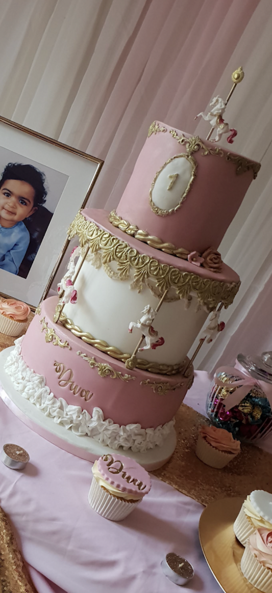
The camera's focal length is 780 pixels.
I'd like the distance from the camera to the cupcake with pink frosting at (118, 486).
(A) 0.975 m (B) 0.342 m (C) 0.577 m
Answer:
(A) 0.975 m
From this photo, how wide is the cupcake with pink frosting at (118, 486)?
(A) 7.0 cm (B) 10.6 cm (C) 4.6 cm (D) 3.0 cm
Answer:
(A) 7.0 cm
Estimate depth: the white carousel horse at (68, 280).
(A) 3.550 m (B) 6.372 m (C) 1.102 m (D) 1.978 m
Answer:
(C) 1.102 m
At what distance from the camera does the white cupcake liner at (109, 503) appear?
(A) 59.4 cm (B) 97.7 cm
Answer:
(B) 97.7 cm
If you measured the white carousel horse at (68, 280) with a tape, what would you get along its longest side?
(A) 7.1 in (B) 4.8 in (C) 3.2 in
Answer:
(C) 3.2 in
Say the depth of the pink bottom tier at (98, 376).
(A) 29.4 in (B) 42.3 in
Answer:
(B) 42.3 in
